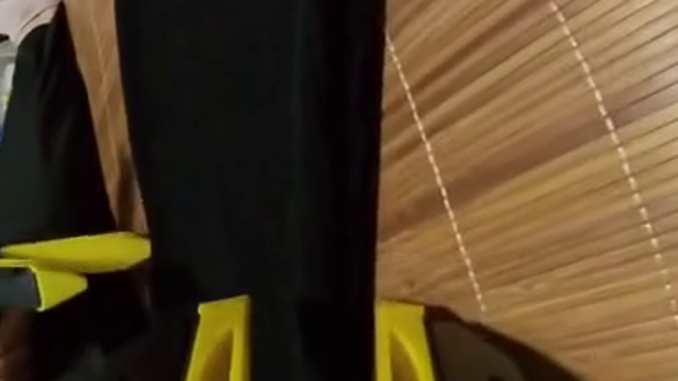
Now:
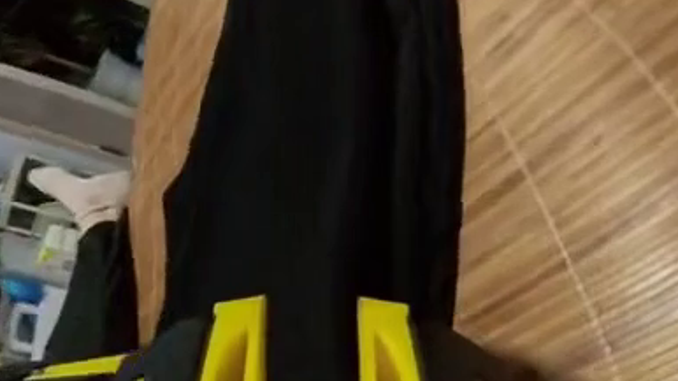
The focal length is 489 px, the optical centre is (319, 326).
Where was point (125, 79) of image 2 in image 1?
out of view
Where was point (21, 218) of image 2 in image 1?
out of view
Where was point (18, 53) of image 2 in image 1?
out of view
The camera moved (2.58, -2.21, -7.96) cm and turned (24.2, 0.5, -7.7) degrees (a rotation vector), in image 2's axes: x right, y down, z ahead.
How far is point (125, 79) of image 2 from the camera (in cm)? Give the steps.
Match in image 1: out of view, so can't triangulate
Estimated depth: about 307.1 cm
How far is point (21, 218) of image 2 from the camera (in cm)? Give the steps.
Match in image 1: out of view, so can't triangulate
Estimated depth: about 245.8 cm
